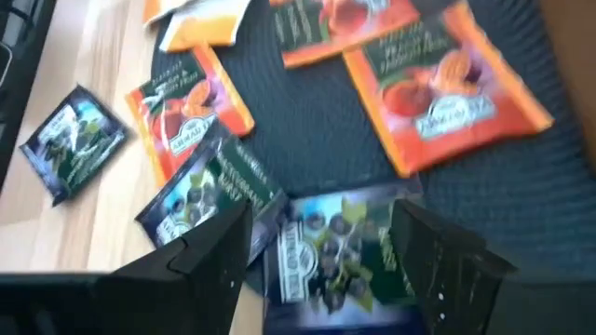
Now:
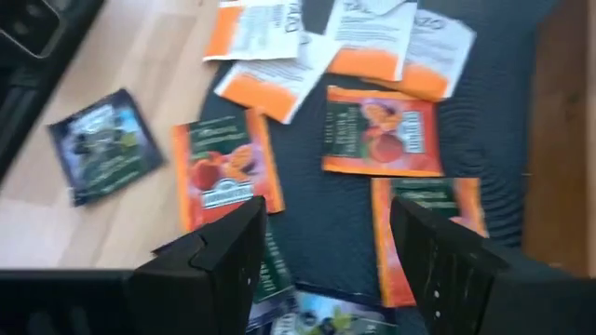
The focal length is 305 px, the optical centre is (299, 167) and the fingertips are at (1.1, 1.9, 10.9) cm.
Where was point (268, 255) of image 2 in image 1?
[249, 174]
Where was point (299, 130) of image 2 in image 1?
[249, 45]
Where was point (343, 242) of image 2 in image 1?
[332, 132]
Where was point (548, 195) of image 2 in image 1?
out of view
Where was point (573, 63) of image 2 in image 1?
out of view
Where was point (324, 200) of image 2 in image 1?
[297, 99]
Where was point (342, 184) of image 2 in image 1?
[312, 76]
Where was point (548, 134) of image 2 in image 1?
out of view
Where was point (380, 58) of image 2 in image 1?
out of view
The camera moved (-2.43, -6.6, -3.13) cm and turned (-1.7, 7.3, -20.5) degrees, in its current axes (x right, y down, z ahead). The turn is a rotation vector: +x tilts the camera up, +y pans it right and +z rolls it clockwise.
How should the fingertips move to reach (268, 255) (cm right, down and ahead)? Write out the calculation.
Same point in image 1: (249, 174)
Lens distortion: small
Without the rotation = (249, 174) rotated by (1.7, -7.3, 20.5) degrees = (211, 140)
Disparity in y = 140 - 255 = -115 px
Pixels from centre = 140 - 167 = -27 px
Depth = (focal length * move down - pixels from centre * move ahead) / disparity = (305 * (-6.6) - (-27) * (-3.13)) / (-115) = (-2013 - 84.51) / (-115) = -2097.51 / (-115) = 18.2 cm
Right of the camera = (x - centre x) * depth / focal length = (268 - 299) * 18.2 / 305 = -1.8 cm
Down from the camera = (y - centre y) * depth / focal length = (255 - 167) * 18.2 / 305 = 5.3 cm
From the fingertips = (right, down, depth) - fingertips = (-1.8, 5.3, 18.2) - (1.1, 1.9, 10.9) = (-2.9, 3.4, 7.3) cm
Would the fingertips close on that exact spot? no
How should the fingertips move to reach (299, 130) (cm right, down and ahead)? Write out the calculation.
Same point in image 1: (249, 45)
Lens distortion: small
Without the rotation = (249, 45) rotated by (1.7, -7.3, 20.5) degrees = (258, 15)
Disparity in y = 15 - 130 = -115 px
Pixels from centre = 15 - 167 = -152 px
Depth = (focal length * move down - pixels from centre * move ahead) / disparity = (305 * (-6.6) - (-152) * (-3.13)) / (-115) = (-2013 - 475.76) / (-115) = -2488.76 / (-115) = 21.6 cm
Right of the camera = (x - centre x) * depth / focal length = (299 - 299) * 21.6 / 305 = 0.0 cm
Down from the camera = (y - centre y) * depth / focal length = (130 - 167) * 21.6 / 305 = -2.6 cm
From the fingertips = (right, down, depth) - fingertips = (0.0, -2.6, 21.6) - (1.1, 1.9, 10.9) = (-1.1, -4.5, 10.7) cm
Would the fingertips close on that exact spot? no
